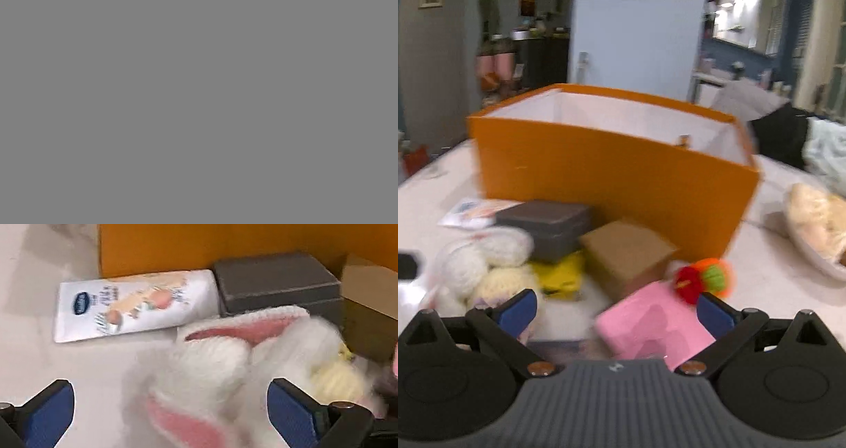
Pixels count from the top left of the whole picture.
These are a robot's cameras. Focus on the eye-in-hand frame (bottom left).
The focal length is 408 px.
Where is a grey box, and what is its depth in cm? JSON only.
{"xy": [275, 284], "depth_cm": 24.4}
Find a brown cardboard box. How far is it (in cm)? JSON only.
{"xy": [374, 306], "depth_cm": 25.1}
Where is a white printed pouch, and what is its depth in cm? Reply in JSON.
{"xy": [134, 303], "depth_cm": 26.9}
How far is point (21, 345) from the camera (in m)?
0.259
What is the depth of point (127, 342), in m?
0.270
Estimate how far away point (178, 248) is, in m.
0.283
